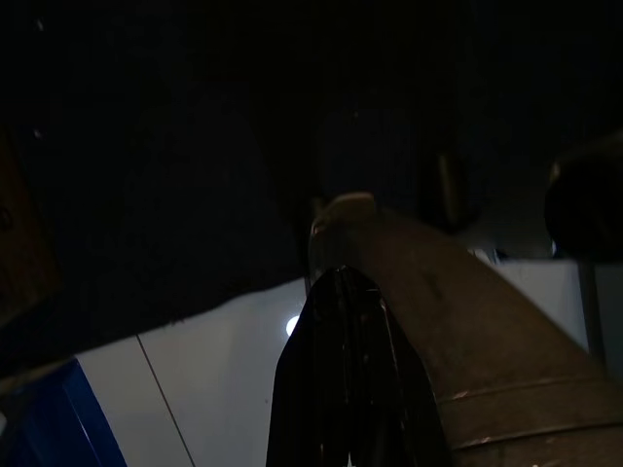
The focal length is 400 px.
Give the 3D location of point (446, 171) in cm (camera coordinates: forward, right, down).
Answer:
(62.1, 20.4, -9.6)

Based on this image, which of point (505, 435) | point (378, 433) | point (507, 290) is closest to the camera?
point (378, 433)

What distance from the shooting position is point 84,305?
0.61 meters

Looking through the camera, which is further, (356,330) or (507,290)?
(507,290)

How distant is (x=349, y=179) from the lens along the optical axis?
625 millimetres

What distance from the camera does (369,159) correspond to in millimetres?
622

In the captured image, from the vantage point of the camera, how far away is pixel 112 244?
1.968 feet

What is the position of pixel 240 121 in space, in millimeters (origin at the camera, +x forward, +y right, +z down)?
(591, -112, -167)

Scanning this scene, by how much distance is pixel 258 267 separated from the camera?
640 millimetres

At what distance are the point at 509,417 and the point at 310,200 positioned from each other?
546mm

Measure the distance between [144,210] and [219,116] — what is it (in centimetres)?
18.1

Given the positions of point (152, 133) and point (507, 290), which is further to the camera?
point (152, 133)

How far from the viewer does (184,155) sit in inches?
23.18

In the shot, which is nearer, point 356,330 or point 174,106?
point 356,330

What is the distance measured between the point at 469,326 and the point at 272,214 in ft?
1.73

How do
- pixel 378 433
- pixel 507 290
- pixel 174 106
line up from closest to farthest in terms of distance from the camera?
pixel 378 433 → pixel 507 290 → pixel 174 106

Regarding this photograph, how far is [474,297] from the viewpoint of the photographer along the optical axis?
0.410ft

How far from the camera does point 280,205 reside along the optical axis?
2.051 ft

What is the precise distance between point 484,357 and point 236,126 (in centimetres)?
54.9

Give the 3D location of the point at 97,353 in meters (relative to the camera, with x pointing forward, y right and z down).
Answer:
(0.637, -0.353, 0.196)

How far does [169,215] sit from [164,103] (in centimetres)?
16.3

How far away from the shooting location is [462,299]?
0.12 metres

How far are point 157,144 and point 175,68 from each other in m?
0.11
